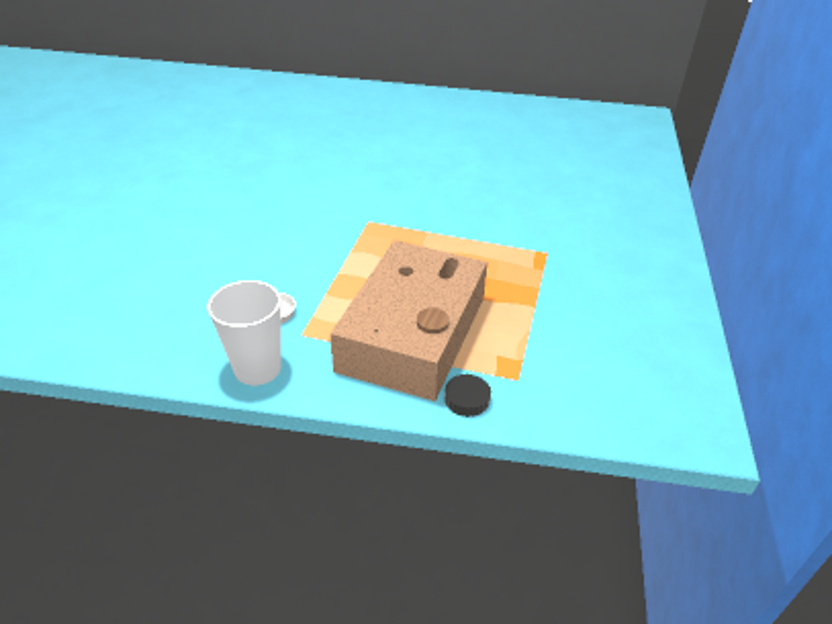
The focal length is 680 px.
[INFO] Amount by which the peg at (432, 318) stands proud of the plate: 0.7cm
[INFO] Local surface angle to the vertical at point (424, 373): 0°
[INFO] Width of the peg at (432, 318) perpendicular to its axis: 3.9cm
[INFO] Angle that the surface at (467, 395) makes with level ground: 2°
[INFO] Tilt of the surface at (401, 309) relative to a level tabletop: 0°
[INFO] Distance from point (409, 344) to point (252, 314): 19.8cm
